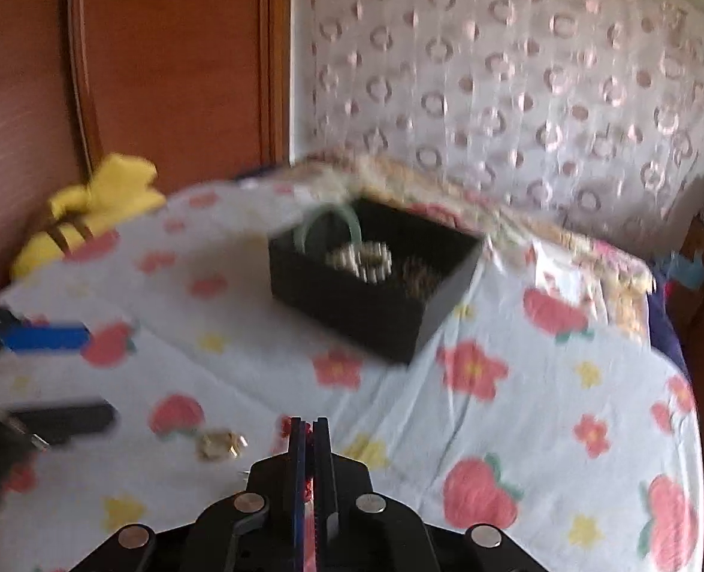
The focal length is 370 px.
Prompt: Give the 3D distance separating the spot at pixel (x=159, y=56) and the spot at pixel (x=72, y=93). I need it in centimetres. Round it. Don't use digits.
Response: twenty-six centimetres

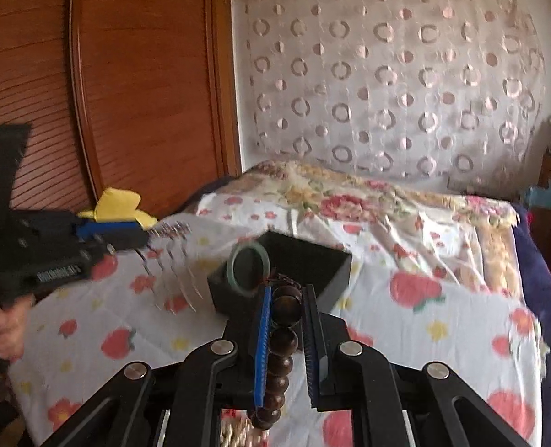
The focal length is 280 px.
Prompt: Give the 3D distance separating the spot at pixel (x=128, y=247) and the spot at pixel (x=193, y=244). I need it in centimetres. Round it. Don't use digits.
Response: twenty-eight centimetres

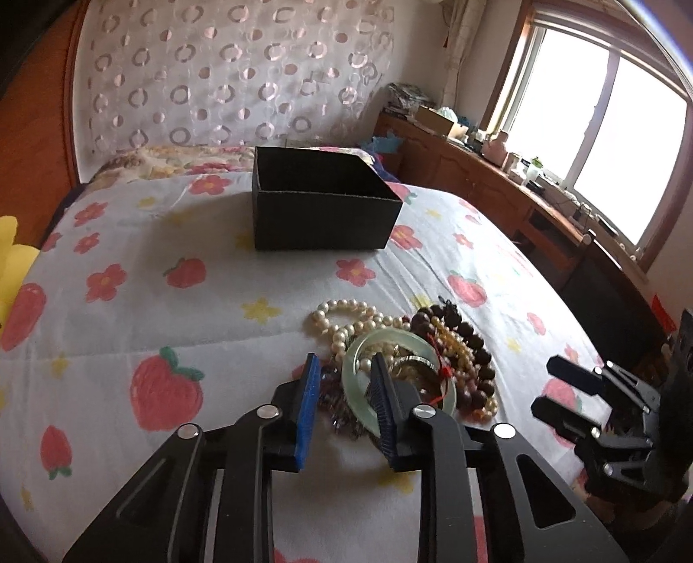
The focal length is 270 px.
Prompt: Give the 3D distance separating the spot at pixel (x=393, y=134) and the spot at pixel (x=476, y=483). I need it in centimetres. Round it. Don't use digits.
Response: two hundred twenty centimetres

